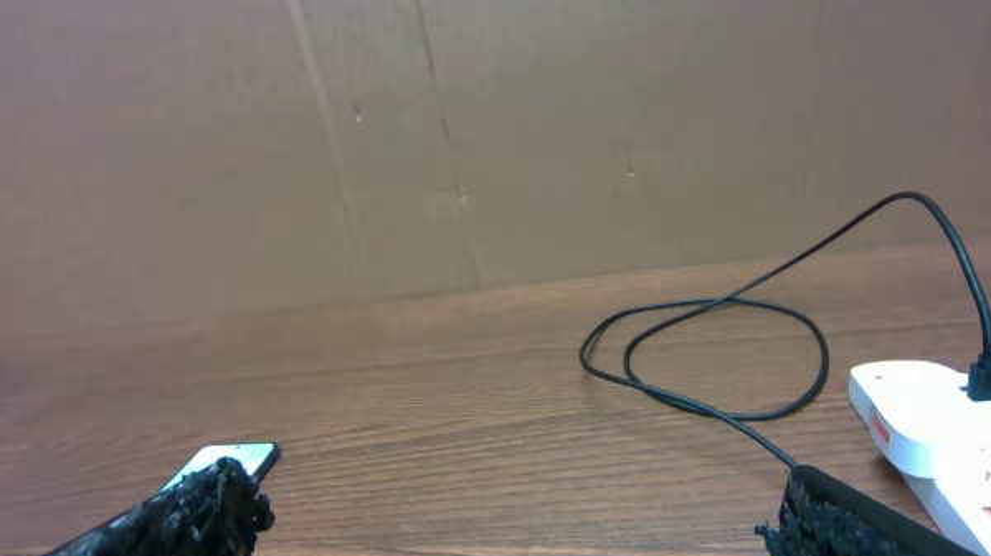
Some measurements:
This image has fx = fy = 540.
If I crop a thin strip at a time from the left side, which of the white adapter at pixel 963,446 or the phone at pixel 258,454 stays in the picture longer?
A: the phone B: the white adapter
B
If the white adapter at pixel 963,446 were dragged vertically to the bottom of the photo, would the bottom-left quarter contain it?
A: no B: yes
A
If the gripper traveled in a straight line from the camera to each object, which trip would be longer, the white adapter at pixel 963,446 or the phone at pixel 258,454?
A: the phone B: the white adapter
A
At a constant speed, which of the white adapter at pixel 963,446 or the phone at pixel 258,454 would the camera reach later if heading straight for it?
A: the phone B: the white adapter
A
